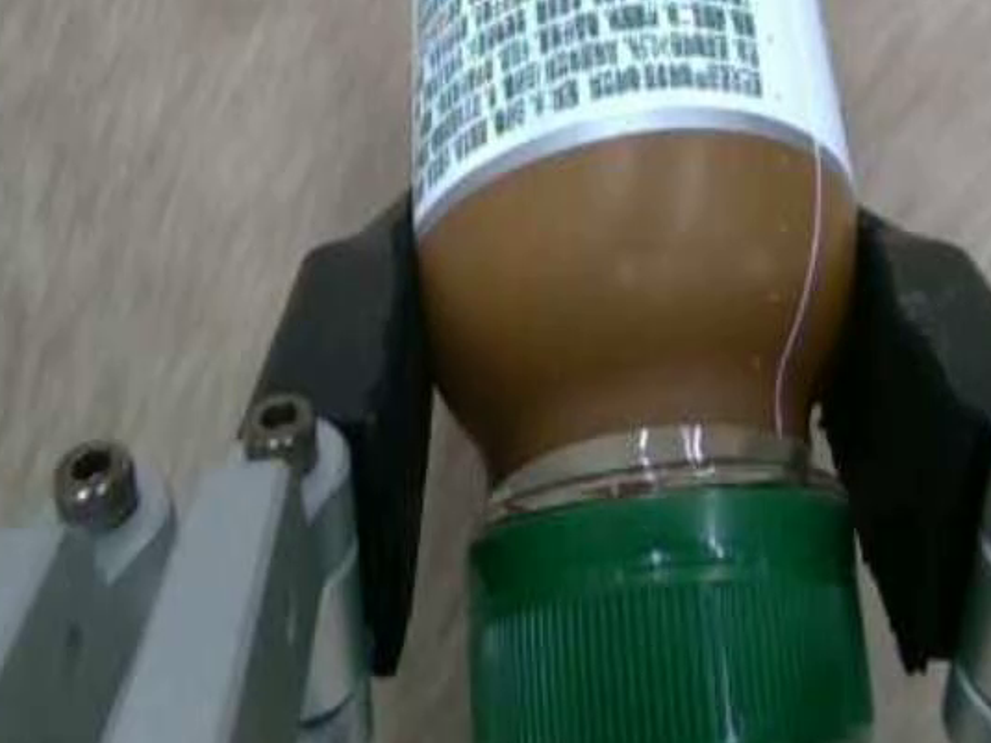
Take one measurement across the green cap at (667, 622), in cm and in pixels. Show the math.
Physical span ≈ 4.1 cm
Edge pixels: (470, 638), (858, 607)
Span in pixels = √((858 − 470)² + (638 − 607)²) = 389 px
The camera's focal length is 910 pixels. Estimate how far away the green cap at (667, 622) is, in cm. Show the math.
Depth = focal length × physical span / span in pixels = 910 × 4.1 / 389 = 9.6 cm
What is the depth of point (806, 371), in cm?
10.5
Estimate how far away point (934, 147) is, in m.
0.154
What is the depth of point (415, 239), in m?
0.113
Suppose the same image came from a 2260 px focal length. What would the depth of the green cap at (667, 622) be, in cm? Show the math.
Depth = focal length × physical span / span in pixels = 2260 × 4.1 / 389 = 23.8 cm
